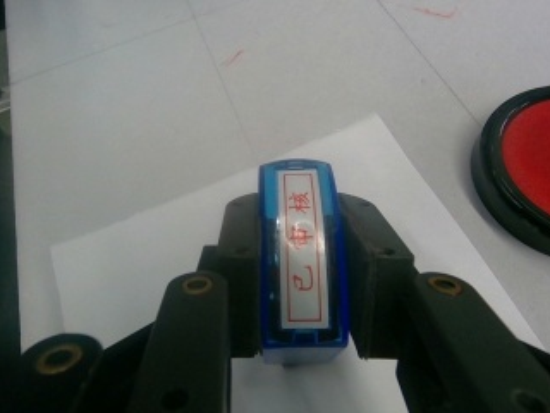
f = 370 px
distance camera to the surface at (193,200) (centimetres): 15.5
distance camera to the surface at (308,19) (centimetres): 19.4
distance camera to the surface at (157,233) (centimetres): 15.0
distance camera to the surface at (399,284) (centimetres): 7.5
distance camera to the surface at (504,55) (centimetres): 17.2
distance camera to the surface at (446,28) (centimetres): 18.3
